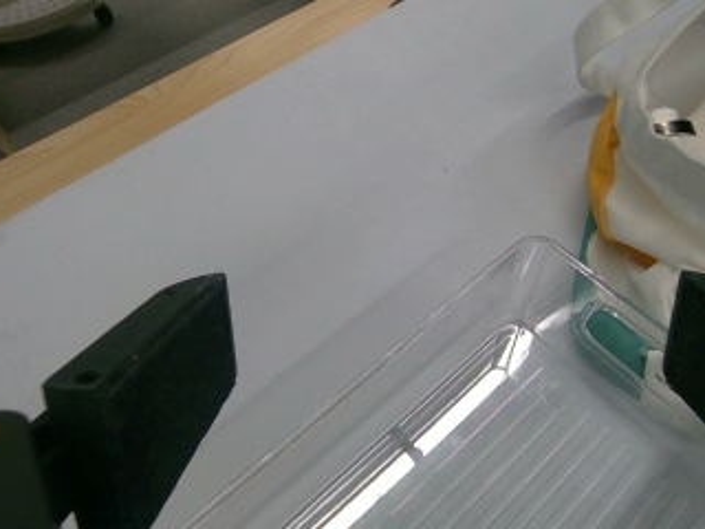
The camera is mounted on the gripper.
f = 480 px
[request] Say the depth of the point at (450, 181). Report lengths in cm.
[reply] 30.7 cm
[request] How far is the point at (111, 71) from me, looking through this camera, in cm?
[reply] 147.1 cm
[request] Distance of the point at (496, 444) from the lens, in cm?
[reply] 21.8 cm
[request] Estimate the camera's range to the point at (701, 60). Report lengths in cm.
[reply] 26.6 cm
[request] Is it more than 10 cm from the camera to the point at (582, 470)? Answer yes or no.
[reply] yes
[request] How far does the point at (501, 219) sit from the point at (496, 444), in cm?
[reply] 13.3 cm
